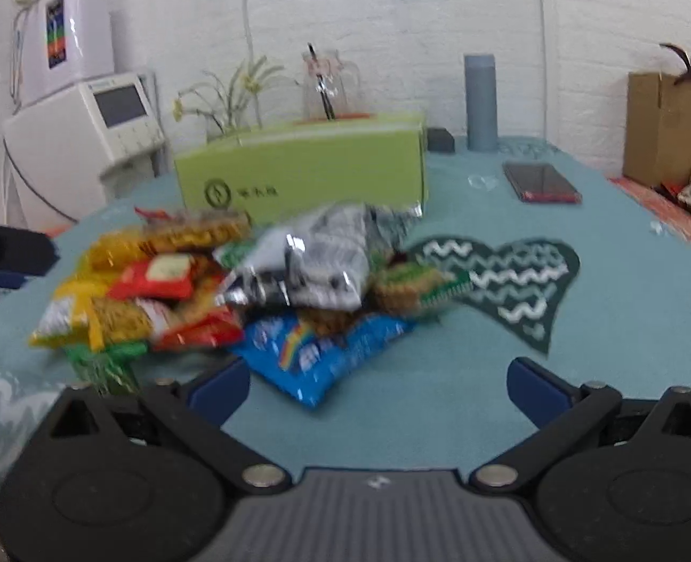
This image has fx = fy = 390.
Query: Now determine: the phone at x=540, y=183 or the grey cylinder at x=480, y=103, which is farther from the camera?
Result: The grey cylinder.
Query: What is the distance between the camera and the box at x=306, y=170?
Result: 40.0 cm.
Query: Give the depth of the blue packet at x=316, y=351 relative to the camera.
Result: 20.7 cm.
Query: How far does the camera sit from the spot at x=557, y=22?
Result: 64.8 cm.
